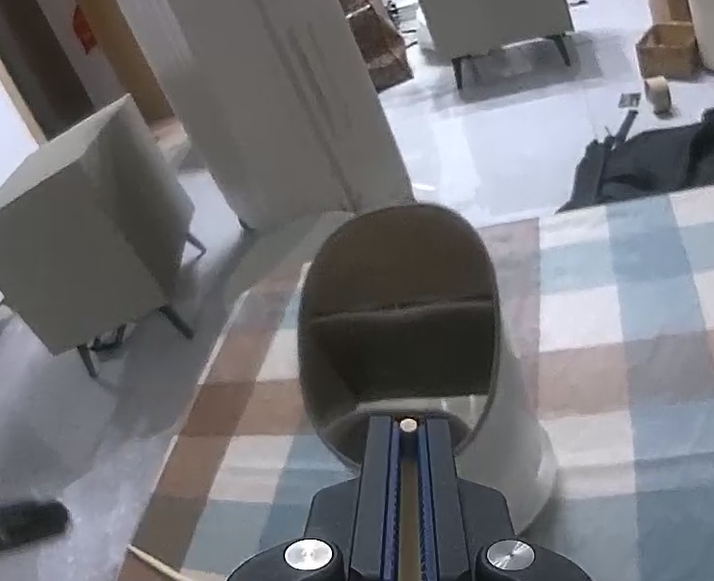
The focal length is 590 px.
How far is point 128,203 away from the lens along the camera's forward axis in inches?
46.04

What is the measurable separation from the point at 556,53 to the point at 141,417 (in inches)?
63.52

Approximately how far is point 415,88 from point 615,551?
184.6 centimetres

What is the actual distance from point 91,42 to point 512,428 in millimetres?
3606

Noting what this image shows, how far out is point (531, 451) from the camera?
12.21 inches

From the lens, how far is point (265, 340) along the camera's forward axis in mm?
572

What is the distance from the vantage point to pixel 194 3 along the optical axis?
0.88m

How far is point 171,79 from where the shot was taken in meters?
1.17

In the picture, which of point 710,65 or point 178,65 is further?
point 710,65

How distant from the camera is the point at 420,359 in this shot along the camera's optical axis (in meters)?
0.30

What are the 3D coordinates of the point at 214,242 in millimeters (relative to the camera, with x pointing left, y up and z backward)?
(396, 131, -1605)

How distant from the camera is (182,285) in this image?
1507mm

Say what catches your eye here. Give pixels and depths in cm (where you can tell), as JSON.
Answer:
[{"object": "checked tablecloth", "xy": [682, 384], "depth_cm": 35.2}, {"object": "pale chopstick", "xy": [409, 429]}, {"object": "white suitcase", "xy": [268, 66], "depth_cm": 97.8}, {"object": "black bag", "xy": [672, 163], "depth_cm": 93.3}, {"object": "white utensil holder", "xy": [443, 345], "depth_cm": 28.9}]

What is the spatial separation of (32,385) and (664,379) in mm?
1560

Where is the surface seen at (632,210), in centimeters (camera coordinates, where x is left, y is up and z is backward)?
(-25.4, 7.4, -50.2)

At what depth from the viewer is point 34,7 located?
3.19 m

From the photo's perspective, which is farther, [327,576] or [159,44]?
[159,44]

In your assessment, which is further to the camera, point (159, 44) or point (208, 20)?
point (159, 44)
